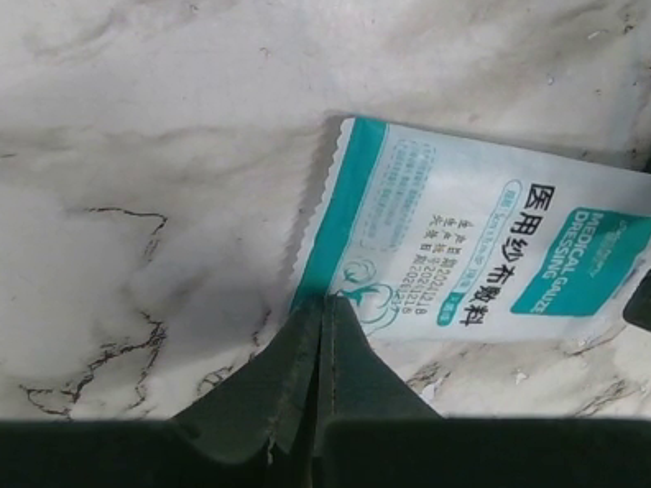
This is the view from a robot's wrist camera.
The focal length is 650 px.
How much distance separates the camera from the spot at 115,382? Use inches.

5.7 in

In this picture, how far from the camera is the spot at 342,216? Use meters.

0.138 m

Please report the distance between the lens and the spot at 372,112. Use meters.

0.128 m

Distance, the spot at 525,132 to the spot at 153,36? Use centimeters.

8.5 cm

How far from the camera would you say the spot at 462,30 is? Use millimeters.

125 mm

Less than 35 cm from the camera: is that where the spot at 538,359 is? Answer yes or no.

yes

